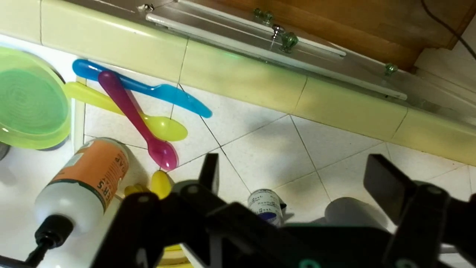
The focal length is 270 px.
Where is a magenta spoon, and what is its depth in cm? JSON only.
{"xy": [162, 153], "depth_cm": 37.9}
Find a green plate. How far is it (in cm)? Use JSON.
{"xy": [35, 115], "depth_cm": 48.5}
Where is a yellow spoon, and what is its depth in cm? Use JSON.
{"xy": [167, 129], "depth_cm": 37.4}
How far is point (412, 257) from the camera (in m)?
0.072
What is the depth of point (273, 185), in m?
0.433
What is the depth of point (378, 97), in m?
0.373
